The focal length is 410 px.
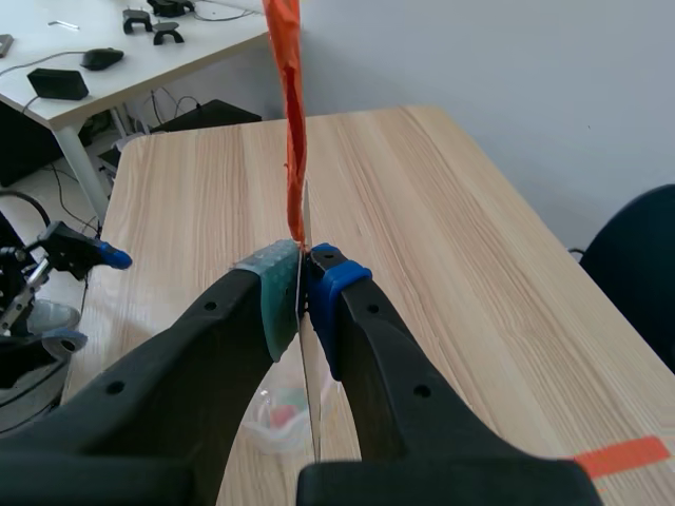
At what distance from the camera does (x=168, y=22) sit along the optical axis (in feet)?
3.418

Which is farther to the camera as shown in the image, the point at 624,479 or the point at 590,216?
the point at 590,216

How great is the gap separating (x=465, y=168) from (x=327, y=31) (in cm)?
69.8

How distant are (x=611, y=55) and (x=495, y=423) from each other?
0.718 m

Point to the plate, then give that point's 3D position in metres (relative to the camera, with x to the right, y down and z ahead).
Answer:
[276, 425], at (-0.063, 0.162, 0.381)

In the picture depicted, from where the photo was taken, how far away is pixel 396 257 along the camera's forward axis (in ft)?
1.749

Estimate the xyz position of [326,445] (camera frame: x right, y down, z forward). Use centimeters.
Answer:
(-1.6, 17.4, 36.6)

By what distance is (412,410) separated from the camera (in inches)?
2.43

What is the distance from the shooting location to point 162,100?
1.629m

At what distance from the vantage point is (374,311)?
92mm

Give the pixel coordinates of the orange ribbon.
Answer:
(295, 137)

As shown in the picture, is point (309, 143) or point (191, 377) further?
point (309, 143)

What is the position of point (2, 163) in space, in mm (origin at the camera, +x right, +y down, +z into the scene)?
(-1437, -366, 1711)

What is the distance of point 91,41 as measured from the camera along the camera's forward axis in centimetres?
103.8

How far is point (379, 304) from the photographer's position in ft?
0.303

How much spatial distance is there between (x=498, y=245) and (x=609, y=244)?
7.52 inches

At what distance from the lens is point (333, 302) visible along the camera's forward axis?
0.100 meters

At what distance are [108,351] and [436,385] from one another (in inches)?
18.26

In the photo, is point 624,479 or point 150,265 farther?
point 150,265
